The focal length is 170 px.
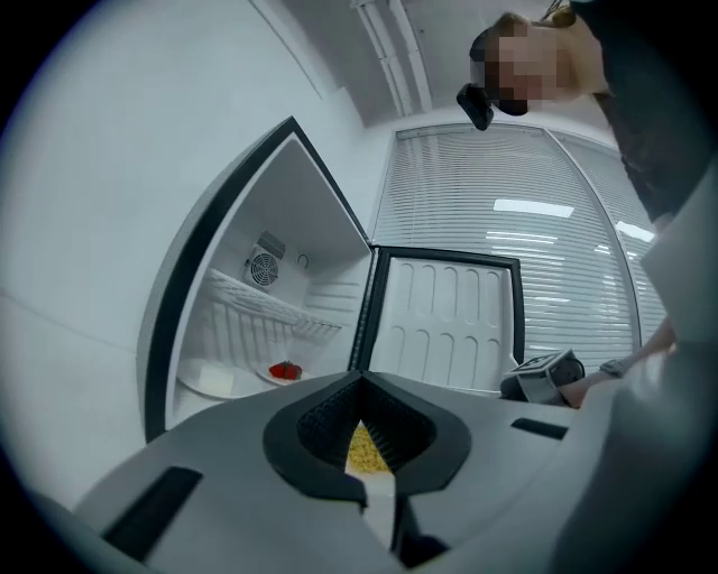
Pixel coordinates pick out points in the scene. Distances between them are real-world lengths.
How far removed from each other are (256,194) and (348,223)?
0.22 metres

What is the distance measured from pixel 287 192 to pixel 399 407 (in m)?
0.39

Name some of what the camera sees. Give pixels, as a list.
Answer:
- corn (362, 447)

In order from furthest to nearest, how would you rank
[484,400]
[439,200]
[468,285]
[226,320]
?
[439,200] > [468,285] > [226,320] > [484,400]

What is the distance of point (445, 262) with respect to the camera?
1.446 feet

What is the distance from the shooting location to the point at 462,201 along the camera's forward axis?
590 millimetres

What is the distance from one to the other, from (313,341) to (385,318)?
21.8cm

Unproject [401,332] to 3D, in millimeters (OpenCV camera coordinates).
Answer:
(107, 110, 414)

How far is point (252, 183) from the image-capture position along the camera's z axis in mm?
168

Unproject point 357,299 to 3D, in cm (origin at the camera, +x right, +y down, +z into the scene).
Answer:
(-0.4, 3.1, 47.5)

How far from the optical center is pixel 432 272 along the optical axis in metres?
0.44

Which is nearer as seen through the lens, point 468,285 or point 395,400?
point 395,400

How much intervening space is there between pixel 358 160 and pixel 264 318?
107.8 cm

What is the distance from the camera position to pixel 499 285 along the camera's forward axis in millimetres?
377

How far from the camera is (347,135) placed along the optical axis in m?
0.93

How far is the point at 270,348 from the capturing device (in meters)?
0.43

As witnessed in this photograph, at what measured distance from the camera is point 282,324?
473 millimetres

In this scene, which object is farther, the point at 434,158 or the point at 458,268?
the point at 434,158
